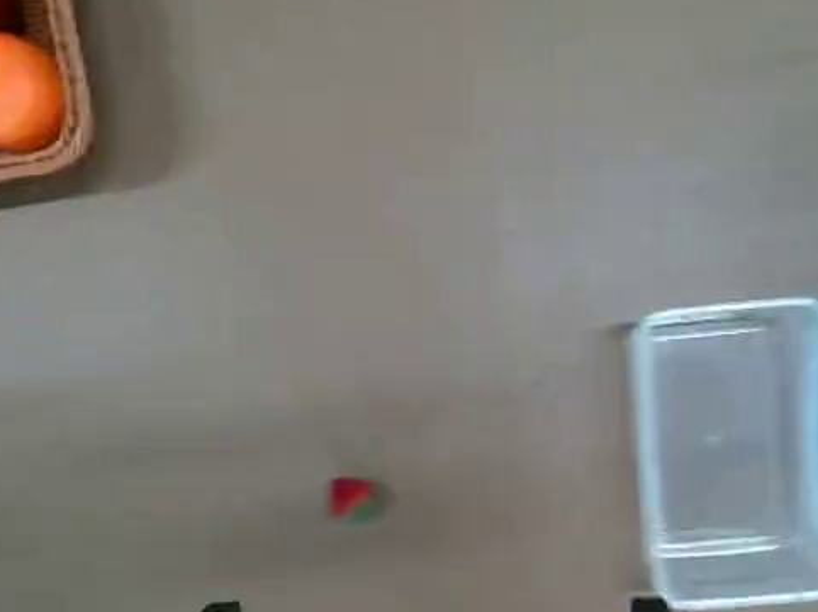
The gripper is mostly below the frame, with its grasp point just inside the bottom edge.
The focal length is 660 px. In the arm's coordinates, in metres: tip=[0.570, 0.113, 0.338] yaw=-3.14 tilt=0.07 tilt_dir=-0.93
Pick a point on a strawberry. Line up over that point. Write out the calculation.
Strawberry: at (355, 500)
Going straight down, the gripper lands at: (487, 421)
Error right in the image ≈ -0.097 m
Error up in the image ≈ -0.059 m
Image right, in the arm's axes = (cos(yaw), sin(yaw)) = (cos(-3.14), sin(-3.14)) = (-1.000, -0.002)
Image up, in the arm's axes = (-sin(yaw), cos(yaw)) = (0.002, -1.000)
Move = error right · image right + error up · image up = -0.097 · (-1.000, -0.002) + (-0.059) · (0.002, -1.000) = (0.097, 0.059) m
Target = tip + move = (0.570, 0.113) + (0.097, 0.059) = (0.667, 0.172) m
Length of the move = √(0.097² + 0.059²) = 0.114 m
Lined up before moving (within 0.02 m)? 0.114 ≥ 0.02, so no
